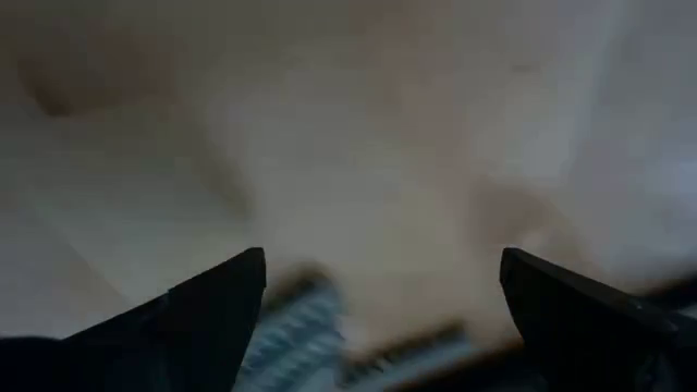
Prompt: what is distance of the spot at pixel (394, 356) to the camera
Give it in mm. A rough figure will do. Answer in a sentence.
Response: The distance from the camera to the spot at pixel (394, 356) is 198 mm.

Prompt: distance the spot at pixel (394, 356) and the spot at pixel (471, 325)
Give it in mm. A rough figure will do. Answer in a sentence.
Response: Measured point to point, the spot at pixel (394, 356) and the spot at pixel (471, 325) are 47 mm apart.

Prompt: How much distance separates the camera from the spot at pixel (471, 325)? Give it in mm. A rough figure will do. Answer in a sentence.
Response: Along the camera's viewing axis, the spot at pixel (471, 325) is 202 mm out.

